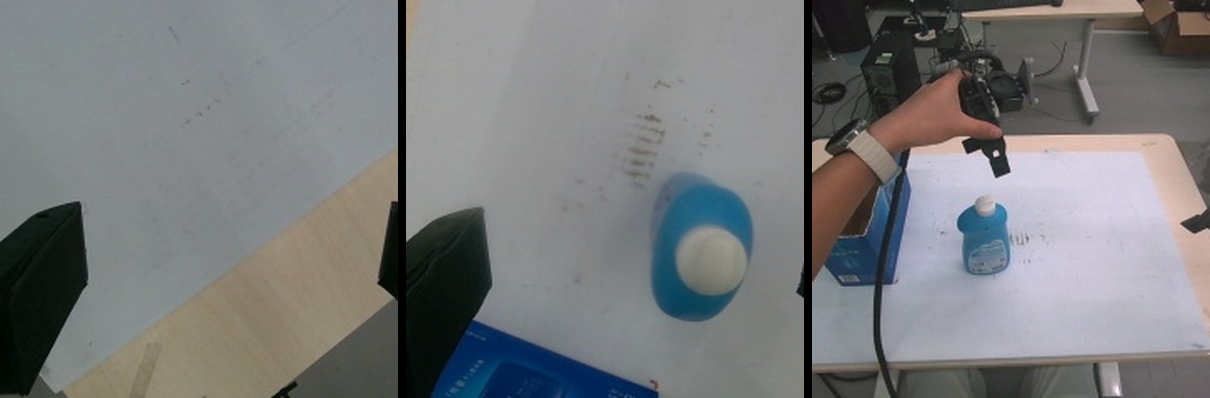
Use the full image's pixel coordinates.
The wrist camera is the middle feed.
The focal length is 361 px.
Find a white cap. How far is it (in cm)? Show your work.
Position in the image: (708, 259)
Opposite edges: (675, 261), (746, 261)
Apparent size = 746 − 675 = 71 px
True size ≈ 3.3 cm
Depth = focal length × true size / apparent size = 361 × 3.3 / 71 = 16.8 cm
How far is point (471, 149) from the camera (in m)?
0.372
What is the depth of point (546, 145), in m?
0.362
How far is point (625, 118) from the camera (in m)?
0.350
